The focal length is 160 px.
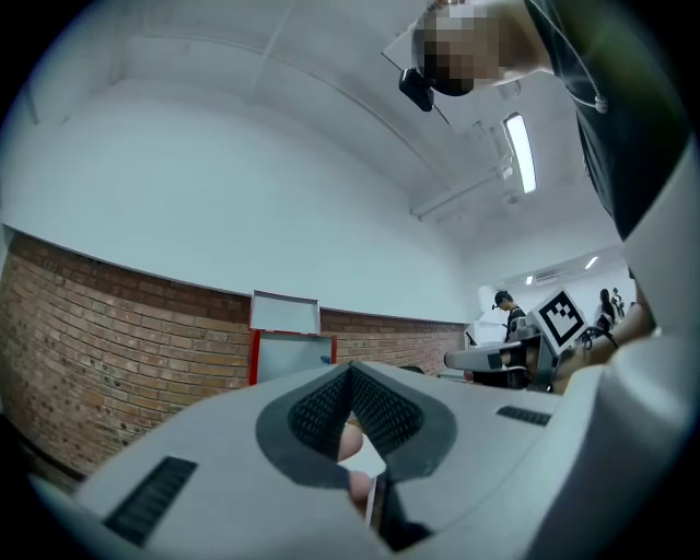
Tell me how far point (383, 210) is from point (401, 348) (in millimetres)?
1390

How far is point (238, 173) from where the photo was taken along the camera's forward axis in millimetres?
804

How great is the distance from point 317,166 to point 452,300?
2347 millimetres

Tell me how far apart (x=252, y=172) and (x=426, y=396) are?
4.194ft

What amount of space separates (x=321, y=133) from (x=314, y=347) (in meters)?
1.934

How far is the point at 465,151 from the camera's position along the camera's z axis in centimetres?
154.1

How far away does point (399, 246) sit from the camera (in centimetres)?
161.7

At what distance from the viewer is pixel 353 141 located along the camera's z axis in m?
1.489

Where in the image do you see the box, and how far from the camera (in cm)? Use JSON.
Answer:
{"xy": [287, 343], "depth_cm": 70.2}

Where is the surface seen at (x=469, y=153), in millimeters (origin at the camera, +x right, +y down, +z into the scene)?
(1553, -1648, 1553)

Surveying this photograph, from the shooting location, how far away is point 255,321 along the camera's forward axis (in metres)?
0.671

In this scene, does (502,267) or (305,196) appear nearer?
(305,196)

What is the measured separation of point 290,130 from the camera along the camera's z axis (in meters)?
1.124

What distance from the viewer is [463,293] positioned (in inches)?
100.36

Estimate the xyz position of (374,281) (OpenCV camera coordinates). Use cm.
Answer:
(18.9, 1.2, 127.4)

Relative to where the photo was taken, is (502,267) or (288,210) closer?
(288,210)

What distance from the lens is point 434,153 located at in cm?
165.8

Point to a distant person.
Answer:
(506, 306)

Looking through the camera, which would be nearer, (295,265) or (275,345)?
(275,345)
